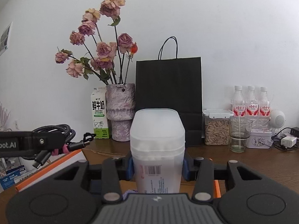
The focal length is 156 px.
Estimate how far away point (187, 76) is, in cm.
53.3
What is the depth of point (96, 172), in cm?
8.7
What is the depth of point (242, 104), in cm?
55.9
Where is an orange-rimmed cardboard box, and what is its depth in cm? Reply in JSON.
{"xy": [53, 165], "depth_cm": 27.2}
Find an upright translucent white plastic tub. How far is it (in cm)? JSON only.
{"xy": [157, 147], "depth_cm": 9.6}
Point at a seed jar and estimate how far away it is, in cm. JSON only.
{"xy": [217, 128], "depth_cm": 54.1}
